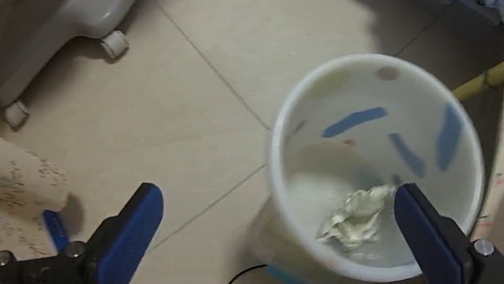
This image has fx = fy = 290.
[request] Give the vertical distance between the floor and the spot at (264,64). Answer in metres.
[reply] ~0.000 metres
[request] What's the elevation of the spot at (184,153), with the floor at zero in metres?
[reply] ~0.000 metres
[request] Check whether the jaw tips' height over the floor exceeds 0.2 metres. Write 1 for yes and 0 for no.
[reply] 1
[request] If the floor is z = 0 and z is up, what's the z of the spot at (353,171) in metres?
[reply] ~0.125 metres
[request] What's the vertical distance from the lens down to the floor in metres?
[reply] ~0.499 metres
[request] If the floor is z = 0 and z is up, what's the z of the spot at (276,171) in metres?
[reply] ~0.311 metres
